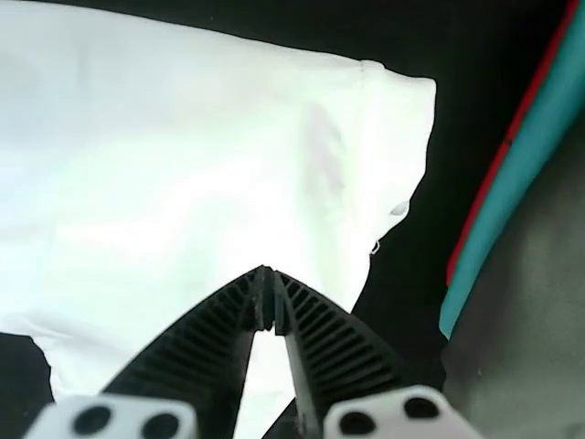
nearer to lens (the teal shirt @ (x=521, y=184) / point (x=444, y=174))	the teal shirt @ (x=521, y=184)
the white shirt @ (x=184, y=165) depth (from camera)	17.6 cm
depth of the dark grey shirt @ (x=521, y=358)	12.6 cm
farther item, point (x=430, y=211) vs point (x=206, y=396)	point (x=430, y=211)
distance from camera to point (x=20, y=317)	20.4 cm
